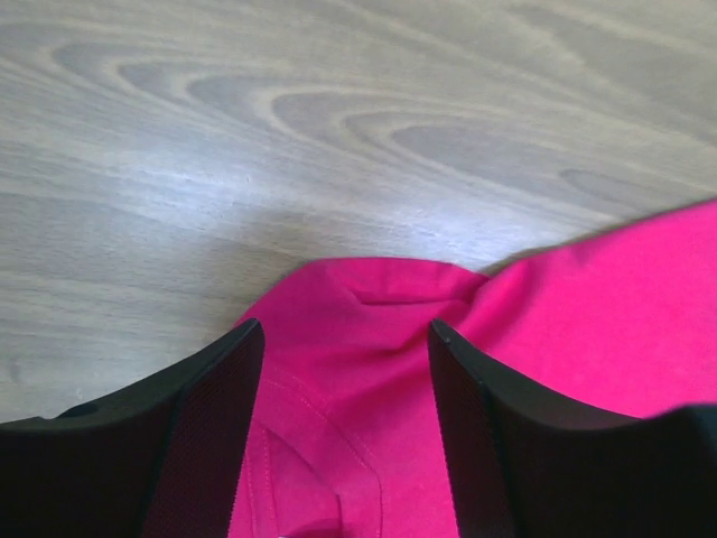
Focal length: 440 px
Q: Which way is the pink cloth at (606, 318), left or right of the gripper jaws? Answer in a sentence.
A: With the gripper as reference, the pink cloth at (606, 318) sits to the right.
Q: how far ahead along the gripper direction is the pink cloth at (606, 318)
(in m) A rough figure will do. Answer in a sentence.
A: The axial distance from the jaws to the pink cloth at (606, 318) is 0.05 m.
